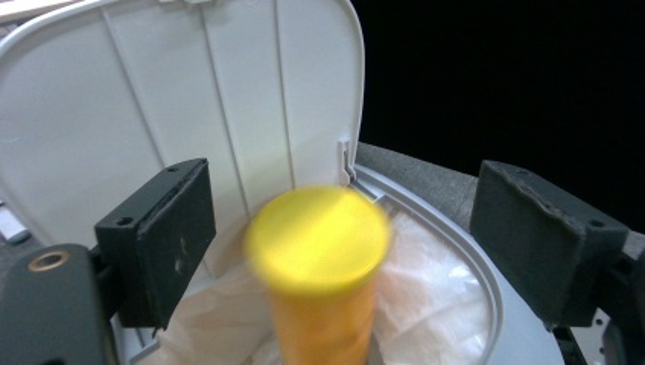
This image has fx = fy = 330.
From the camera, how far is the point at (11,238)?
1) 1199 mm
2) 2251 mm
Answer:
1)
